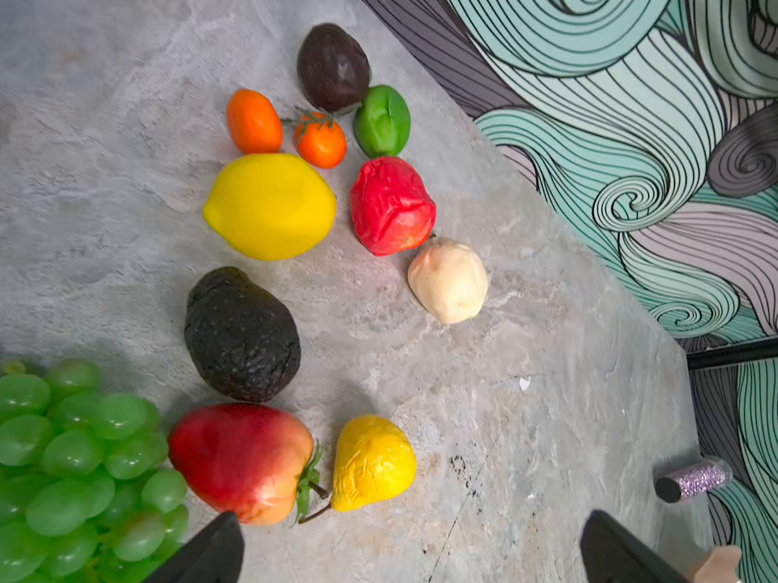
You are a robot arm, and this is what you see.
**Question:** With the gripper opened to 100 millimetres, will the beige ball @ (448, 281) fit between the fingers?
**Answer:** Yes

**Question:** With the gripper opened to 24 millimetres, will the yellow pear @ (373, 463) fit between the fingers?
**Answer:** No

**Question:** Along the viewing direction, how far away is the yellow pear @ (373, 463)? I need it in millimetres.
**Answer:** Approximately 222 millimetres.

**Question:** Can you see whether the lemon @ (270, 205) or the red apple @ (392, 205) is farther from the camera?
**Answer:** The red apple is the farther one.

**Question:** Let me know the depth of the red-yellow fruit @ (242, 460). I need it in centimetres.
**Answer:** Maybe 18.1 centimetres.

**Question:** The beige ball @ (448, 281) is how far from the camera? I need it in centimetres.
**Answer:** Roughly 29.8 centimetres from the viewpoint.

